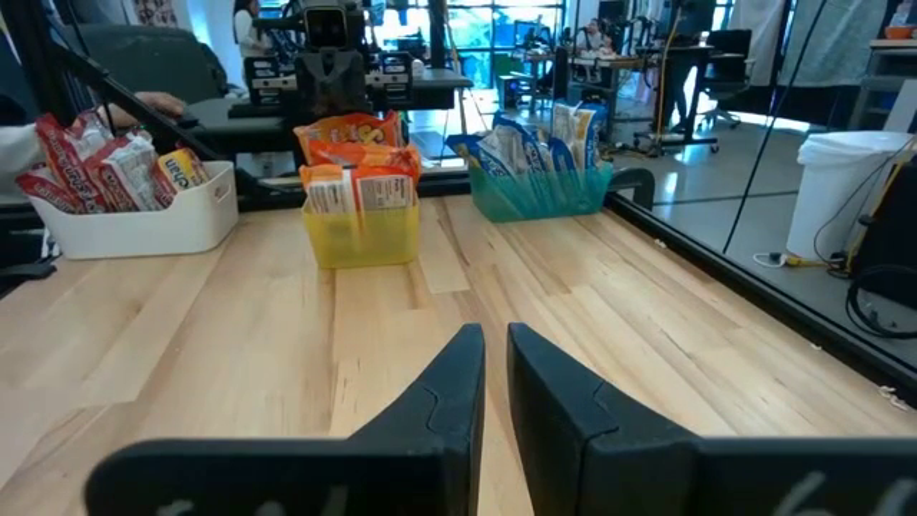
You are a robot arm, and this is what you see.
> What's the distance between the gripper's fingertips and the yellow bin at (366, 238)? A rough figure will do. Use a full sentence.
Measured at the fingertips, my distance to the yellow bin at (366, 238) is 0.40 meters.
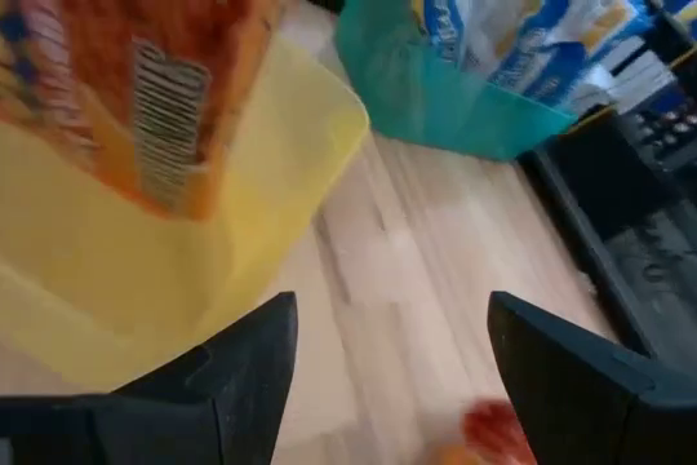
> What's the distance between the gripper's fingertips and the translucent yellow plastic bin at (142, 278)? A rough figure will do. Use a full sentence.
Measured at the fingertips, my distance to the translucent yellow plastic bin at (142, 278) is 0.10 meters.
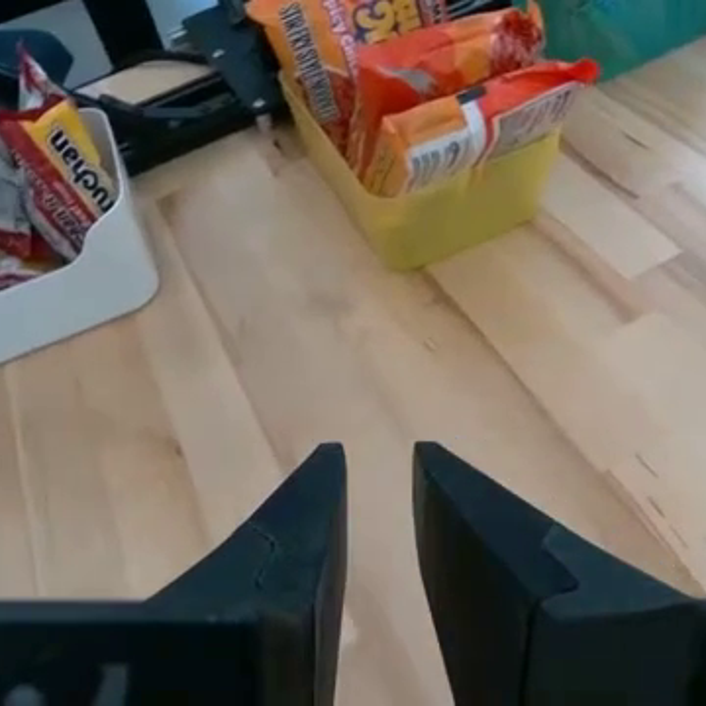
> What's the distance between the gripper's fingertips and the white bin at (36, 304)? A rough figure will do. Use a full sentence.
Measured at the fingertips, my distance to the white bin at (36, 304) is 0.36 meters.
